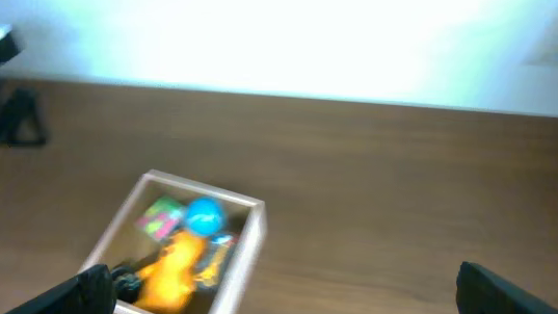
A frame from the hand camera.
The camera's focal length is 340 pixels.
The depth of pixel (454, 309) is 494 mm.
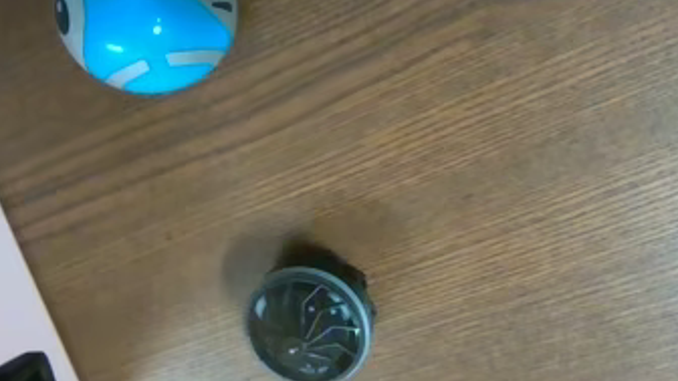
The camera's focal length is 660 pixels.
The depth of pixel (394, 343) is 286 mm.
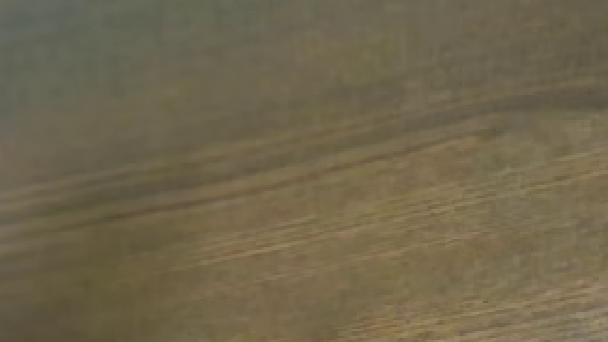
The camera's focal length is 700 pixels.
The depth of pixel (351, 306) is 231 mm.
